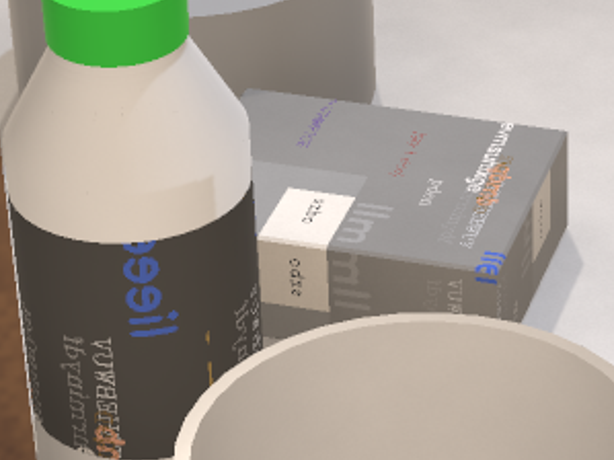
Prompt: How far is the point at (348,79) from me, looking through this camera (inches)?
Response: Approximately 31.2 inches

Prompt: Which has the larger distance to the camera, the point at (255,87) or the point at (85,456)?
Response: The point at (255,87)

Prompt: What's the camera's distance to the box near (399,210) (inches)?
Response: Approximately 28.0 inches

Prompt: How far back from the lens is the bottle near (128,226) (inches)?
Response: Approximately 24.5 inches

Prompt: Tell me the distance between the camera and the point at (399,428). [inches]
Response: Approximately 23.2 inches

